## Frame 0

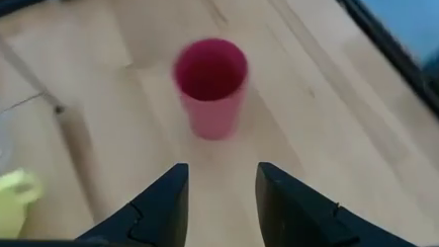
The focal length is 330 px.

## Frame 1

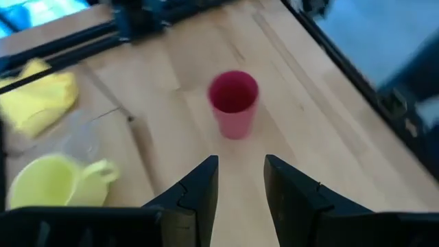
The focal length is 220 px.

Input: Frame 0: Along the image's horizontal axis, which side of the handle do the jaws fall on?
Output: right
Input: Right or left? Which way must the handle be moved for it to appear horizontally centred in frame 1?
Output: right
